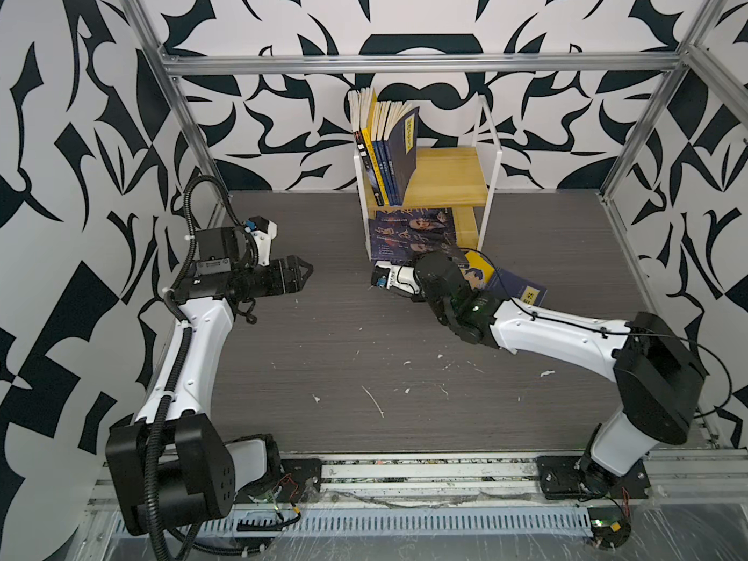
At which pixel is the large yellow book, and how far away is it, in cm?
(367, 131), 78.5 cm
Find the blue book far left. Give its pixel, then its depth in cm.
(387, 124), 82.0 cm
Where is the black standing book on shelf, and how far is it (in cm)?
(357, 117), 79.2 cm
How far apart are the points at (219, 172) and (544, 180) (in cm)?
99.5
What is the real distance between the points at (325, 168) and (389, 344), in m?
0.574
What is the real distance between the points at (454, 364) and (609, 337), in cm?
46.2
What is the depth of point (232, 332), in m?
0.575
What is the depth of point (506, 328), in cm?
58.5
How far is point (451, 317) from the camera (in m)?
0.642
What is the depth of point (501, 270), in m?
1.037
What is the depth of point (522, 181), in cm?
126.8
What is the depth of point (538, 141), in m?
1.159
